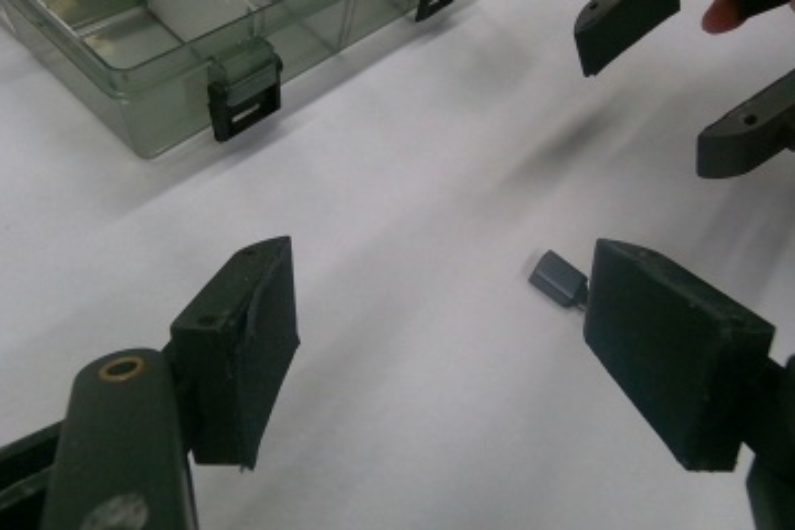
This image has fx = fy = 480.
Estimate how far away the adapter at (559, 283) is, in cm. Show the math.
Physical size ≈ 1.4 cm
Edge pixels: (550, 296), (572, 266)
Size in the image = √((572 - 550)² + (296 - 266)²) = 37 px
Depth = focal length × physical size / size in the image = 480 × 1.4 / 37 = 18.2 cm
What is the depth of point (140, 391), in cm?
6.5
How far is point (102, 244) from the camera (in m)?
0.15
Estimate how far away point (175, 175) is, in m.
0.16
